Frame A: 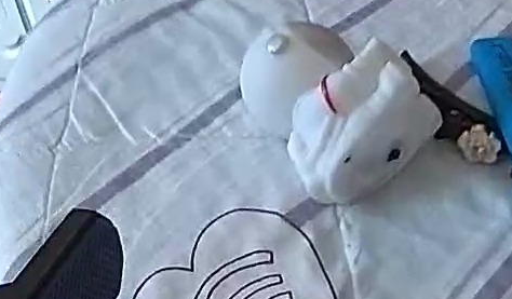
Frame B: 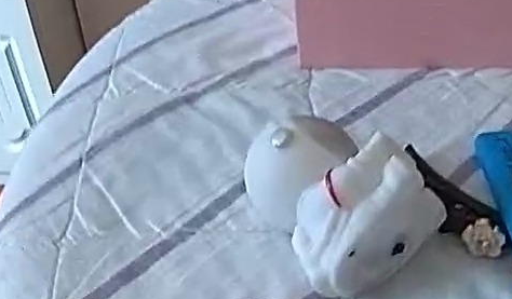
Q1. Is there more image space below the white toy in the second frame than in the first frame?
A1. no

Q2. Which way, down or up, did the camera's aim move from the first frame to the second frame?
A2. up

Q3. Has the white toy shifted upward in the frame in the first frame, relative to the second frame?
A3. yes

